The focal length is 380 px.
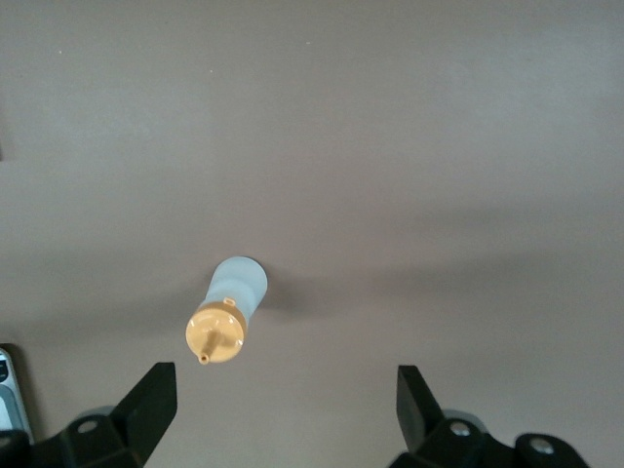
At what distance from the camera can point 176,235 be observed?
0.485 meters

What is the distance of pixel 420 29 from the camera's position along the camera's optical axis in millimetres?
433

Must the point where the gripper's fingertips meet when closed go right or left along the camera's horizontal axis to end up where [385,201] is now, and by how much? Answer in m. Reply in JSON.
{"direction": "right", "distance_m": 0.100}

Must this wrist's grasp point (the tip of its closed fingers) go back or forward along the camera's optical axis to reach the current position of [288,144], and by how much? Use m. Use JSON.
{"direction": "forward", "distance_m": 0.297}

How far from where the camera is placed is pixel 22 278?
497 millimetres

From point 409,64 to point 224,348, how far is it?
37.4 cm

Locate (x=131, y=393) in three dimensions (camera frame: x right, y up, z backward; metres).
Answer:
(-0.061, -0.052, -0.124)

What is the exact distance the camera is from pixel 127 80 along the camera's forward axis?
44.4 cm

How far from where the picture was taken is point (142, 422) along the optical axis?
12.1 centimetres

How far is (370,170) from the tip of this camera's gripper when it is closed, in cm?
34.4

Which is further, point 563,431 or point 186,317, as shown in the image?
point 563,431

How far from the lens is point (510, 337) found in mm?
516

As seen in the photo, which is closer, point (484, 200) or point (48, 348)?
point (484, 200)

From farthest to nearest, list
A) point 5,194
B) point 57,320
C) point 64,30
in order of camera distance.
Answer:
1. point 57,320
2. point 5,194
3. point 64,30

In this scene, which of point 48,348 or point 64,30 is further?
point 48,348

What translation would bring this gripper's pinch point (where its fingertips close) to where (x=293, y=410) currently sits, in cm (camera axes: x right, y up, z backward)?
(-1.9, -19.2, -37.6)

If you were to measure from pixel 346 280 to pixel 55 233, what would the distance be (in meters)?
0.383

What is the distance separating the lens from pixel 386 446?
553 millimetres

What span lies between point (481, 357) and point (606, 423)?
0.725 ft

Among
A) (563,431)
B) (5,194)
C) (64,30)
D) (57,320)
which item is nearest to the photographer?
(64,30)

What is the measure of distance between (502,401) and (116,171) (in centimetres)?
61.1

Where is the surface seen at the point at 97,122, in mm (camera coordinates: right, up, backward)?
(-263, 138, -454)

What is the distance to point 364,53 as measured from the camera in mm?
438

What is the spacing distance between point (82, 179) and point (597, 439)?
80.2 cm

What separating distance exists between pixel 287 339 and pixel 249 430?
0.156m

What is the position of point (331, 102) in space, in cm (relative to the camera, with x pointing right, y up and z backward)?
(2.0, 15.9, -45.0)

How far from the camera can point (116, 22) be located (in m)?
0.431
